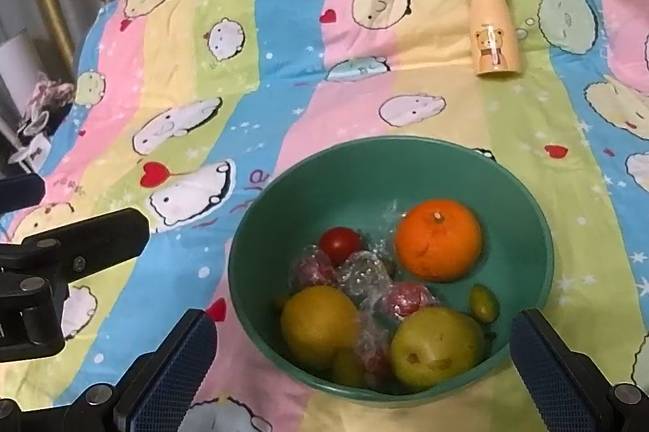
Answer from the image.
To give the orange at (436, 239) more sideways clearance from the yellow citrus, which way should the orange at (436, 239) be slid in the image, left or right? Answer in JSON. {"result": "right"}
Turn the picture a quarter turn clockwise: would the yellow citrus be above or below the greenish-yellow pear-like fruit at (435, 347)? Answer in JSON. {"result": "above"}
